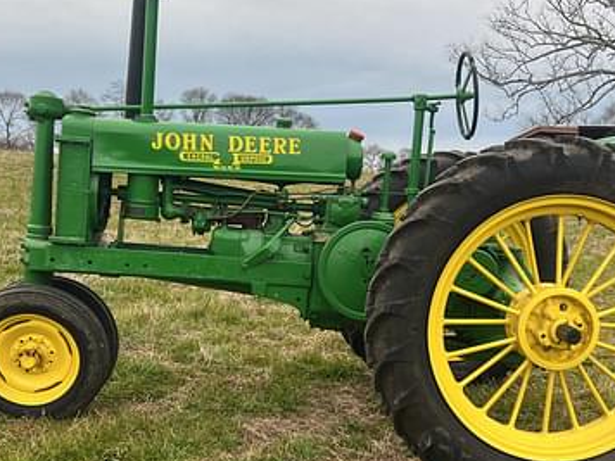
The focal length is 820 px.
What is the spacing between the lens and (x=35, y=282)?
3.84 meters

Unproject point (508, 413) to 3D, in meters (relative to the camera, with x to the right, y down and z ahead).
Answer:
(0.96, 0.88, 3.85)

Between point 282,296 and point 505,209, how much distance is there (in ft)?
3.95

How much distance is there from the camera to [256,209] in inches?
157

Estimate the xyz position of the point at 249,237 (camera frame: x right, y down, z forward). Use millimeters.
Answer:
(-264, 33, 3771)

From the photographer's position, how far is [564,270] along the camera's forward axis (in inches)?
139

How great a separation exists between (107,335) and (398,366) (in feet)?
5.19

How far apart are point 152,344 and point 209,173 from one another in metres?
1.67

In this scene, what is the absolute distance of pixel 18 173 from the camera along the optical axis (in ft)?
64.7

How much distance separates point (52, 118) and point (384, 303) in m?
1.93

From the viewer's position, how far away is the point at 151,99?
3.88 metres

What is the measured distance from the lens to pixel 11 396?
11.9 feet

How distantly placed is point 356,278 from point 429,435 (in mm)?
940

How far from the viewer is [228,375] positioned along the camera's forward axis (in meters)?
4.47

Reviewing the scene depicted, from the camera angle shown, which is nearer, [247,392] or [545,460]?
[545,460]

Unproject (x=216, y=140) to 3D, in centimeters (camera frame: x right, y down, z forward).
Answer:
(-41, -41, 375)

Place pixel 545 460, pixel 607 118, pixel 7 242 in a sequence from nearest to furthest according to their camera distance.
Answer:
pixel 545 460, pixel 7 242, pixel 607 118

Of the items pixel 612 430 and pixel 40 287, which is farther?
pixel 40 287

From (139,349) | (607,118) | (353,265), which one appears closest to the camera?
(353,265)

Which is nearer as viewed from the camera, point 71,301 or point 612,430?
point 612,430

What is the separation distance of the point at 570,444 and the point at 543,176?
98 centimetres

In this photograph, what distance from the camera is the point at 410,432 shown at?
2.83 metres

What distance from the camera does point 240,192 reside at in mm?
4038
